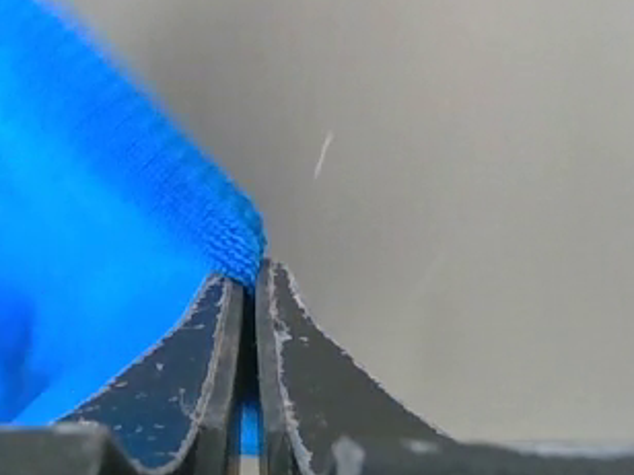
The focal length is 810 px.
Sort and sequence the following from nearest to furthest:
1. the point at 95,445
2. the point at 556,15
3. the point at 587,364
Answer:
1. the point at 95,445
2. the point at 587,364
3. the point at 556,15

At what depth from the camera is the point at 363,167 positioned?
0.414m

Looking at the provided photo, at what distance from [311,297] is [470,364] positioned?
8.1cm

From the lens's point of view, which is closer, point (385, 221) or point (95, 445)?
point (95, 445)

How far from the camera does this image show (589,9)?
42.2cm

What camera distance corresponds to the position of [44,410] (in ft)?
1.098

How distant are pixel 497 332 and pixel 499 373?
1.9 cm

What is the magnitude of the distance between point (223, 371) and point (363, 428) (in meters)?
0.023

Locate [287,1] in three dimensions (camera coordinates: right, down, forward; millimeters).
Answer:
(-17, -132, 442)

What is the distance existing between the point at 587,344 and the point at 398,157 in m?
0.126

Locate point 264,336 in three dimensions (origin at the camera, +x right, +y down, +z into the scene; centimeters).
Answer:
(-0.7, 1.3, 10.6)

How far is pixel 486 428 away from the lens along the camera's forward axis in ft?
1.244

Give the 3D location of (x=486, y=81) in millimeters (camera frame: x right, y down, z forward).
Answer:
(88, -81, 419)

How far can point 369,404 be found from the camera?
8.6 cm

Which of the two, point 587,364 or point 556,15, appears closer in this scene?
point 587,364

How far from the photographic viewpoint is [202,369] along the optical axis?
93mm

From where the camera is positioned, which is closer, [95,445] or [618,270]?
[95,445]

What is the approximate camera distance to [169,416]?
0.261 feet

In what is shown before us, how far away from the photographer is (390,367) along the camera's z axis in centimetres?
39.0

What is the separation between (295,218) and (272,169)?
0.029 m

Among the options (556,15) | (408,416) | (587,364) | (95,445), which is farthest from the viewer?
(556,15)

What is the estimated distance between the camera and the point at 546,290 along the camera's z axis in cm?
39.1

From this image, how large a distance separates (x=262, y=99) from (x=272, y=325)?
0.332 metres
